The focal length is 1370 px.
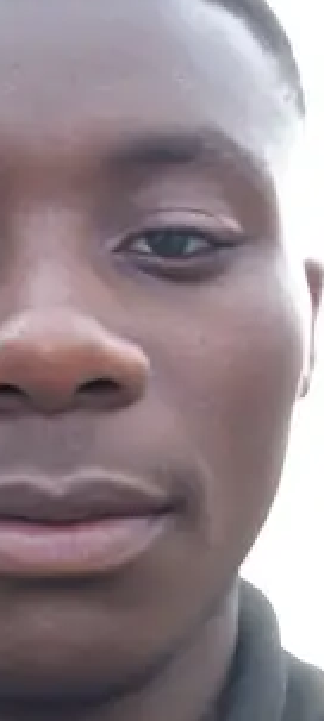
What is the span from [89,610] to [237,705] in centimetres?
23

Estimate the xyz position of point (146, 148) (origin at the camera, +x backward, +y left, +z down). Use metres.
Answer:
(-1.06, 0.01, -0.16)

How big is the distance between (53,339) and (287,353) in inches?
9.1

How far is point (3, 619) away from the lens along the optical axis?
1.00 m

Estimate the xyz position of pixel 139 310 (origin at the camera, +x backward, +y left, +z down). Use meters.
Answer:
(-1.04, 0.02, -0.04)

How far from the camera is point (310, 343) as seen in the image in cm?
133

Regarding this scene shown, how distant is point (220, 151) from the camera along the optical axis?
109cm

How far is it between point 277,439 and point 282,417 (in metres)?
0.02

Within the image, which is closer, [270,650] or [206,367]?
[206,367]

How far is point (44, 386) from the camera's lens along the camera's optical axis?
0.97 metres

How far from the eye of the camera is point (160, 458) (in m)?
1.01

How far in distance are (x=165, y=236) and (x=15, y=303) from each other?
0.44 feet

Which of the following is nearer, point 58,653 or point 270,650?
point 58,653

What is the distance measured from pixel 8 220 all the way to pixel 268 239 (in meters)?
0.22

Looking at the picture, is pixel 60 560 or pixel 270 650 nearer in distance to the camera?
pixel 60 560

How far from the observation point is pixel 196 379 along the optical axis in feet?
3.41

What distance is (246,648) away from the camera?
124 cm

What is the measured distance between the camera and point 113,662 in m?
1.01

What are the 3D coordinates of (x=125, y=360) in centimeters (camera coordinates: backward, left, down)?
(-98, 3, 0)

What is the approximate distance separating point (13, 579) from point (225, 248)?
1.02 feet

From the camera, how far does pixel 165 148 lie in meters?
1.07
